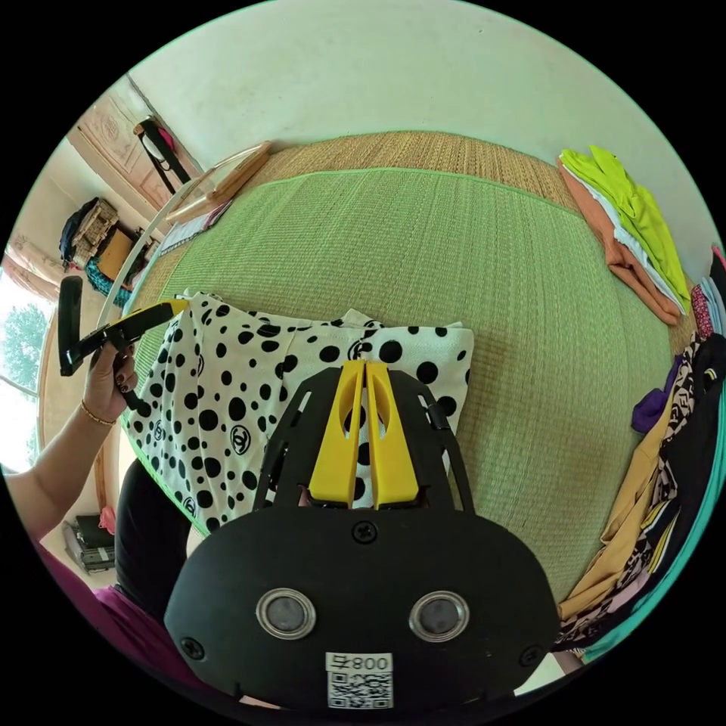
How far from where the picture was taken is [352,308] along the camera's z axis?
25.9cm

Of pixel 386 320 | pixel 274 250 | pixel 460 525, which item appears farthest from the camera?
pixel 274 250

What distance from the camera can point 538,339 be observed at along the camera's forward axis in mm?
201

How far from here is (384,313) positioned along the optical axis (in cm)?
24.8

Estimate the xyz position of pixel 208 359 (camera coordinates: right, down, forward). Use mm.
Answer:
(-223, -14, 260)

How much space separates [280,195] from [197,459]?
563 mm

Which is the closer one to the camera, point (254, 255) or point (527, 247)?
point (527, 247)

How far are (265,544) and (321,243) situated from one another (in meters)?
0.362

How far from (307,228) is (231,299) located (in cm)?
18.4

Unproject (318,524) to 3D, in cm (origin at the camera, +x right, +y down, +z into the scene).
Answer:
(-1.1, 4.0, 4.5)

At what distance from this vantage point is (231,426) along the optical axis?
0.789 ft

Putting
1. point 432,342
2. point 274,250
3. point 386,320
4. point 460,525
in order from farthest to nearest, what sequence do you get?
point 274,250, point 386,320, point 432,342, point 460,525

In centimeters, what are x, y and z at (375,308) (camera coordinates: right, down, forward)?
(1.7, -7.5, 25.2)

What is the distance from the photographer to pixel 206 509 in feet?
0.689

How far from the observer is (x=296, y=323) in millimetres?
261

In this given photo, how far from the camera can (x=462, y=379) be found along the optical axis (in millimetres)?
189

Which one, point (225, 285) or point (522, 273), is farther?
point (225, 285)

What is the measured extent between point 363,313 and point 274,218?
0.324m

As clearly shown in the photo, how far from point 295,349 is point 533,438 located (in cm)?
29.1

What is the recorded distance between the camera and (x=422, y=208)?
0.281m

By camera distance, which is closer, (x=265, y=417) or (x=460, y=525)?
(x=460, y=525)

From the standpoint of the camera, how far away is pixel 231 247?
1.197ft

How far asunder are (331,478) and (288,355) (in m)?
0.202
